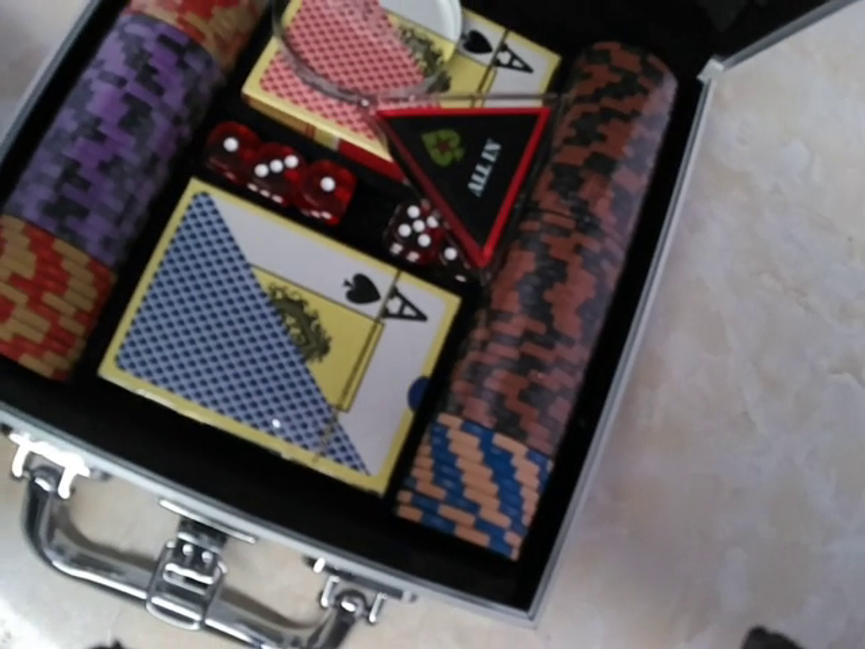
[request] Relative to the camera, what is the 3D location of the handle? Give three values in mm along the axes x right, y down, z forward.
[reply] (-72, 79, 191)
[request] In mm, what is the displacement from the camera's optical center to the red dice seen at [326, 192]? Use the axes x right, y down, z forward.
[reply] (-31, -42, 213)
